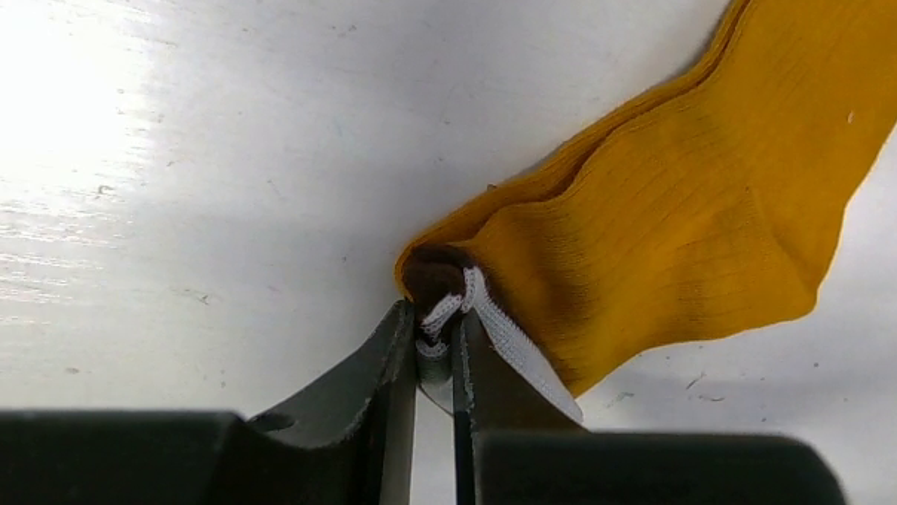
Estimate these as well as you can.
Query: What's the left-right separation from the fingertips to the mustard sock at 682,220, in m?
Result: Right: 0.069 m
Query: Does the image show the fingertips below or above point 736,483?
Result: Above
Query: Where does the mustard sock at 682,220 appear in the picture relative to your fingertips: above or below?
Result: Above
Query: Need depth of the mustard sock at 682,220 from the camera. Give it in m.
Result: 0.167 m
